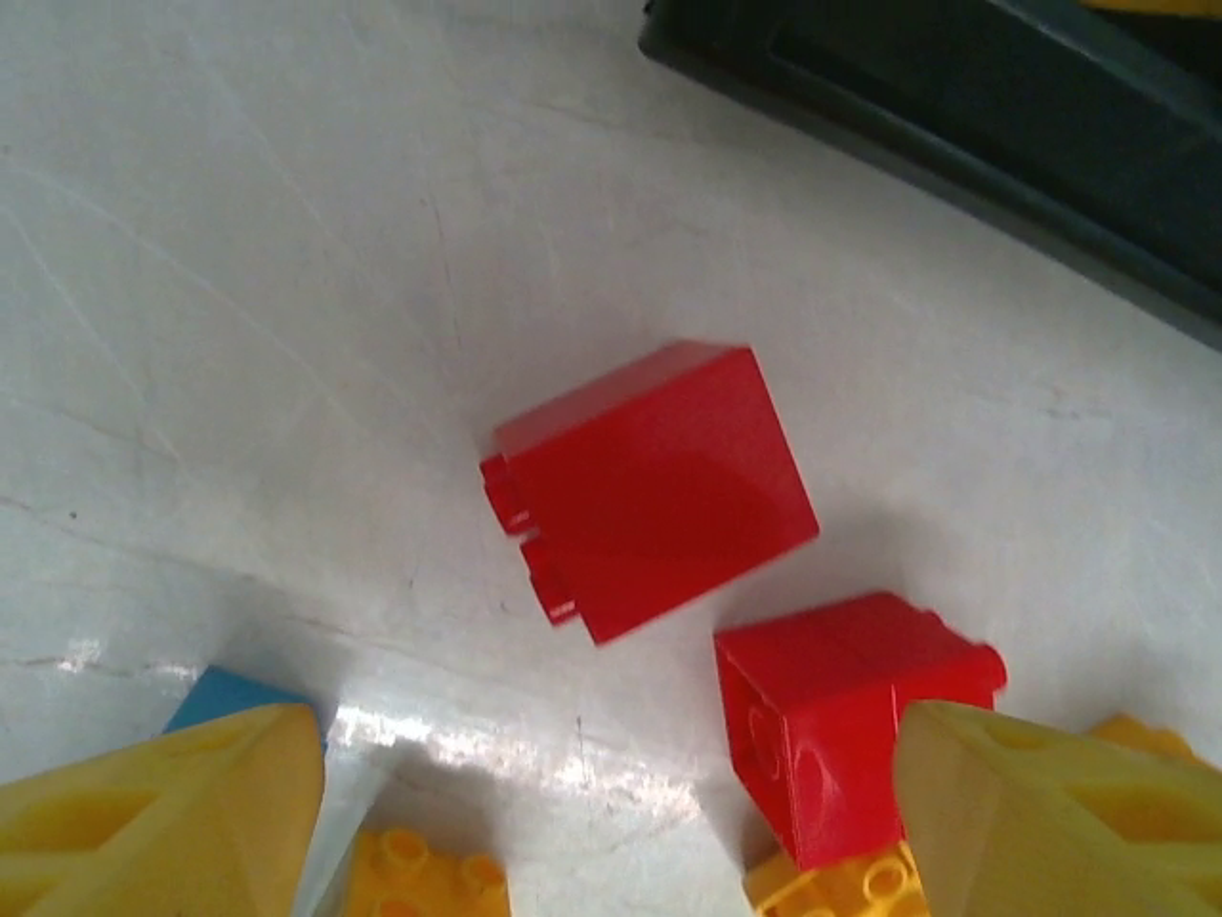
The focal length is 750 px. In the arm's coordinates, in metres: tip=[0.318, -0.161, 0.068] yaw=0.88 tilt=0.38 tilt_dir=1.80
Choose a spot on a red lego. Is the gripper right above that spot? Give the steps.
Red lego: at (652, 486)
Where the gripper would land: (541, 611)
Offset right in the picture ≈ 0.011 m
Offset up in the picture ≈ 0.030 m
Picture right, in the arm's axes = (cos(yaw), sin(yaw)) = (cos(0.88), sin(0.88)) = (0.637, 0.771)
Picture up, in the arm's axes = (-sin(yaw), cos(yaw)) = (-0.771, 0.637)
Move = offset right × picture right + offset up × picture up = 0.011 × (0.637, 0.771) + 0.030 × (-0.771, 0.637) = (-0.016, 0.028) m
Goal = tip + move = (0.318, -0.161) + (-0.016, 0.028) = (0.302, -0.133) m
Length of the move = √((-0.016)² + 0.028²) = 0.032 m
Lined up (within 0.02 m)? 0.032 ≥ 0.02, so no
